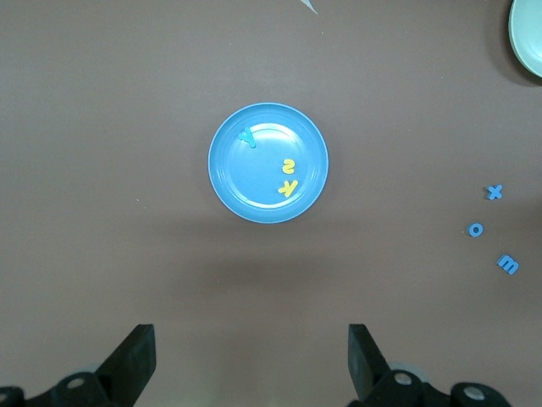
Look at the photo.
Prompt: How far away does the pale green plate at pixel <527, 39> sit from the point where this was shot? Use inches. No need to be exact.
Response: Around 21 inches.

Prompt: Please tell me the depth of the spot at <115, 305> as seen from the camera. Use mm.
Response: 598 millimetres or so.

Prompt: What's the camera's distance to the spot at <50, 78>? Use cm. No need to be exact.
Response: 53 centimetres.

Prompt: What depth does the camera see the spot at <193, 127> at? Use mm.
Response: Looks like 547 millimetres.

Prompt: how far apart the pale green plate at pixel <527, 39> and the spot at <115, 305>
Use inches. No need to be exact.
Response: Close to 33 inches.

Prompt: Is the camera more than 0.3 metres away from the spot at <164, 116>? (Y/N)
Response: Y

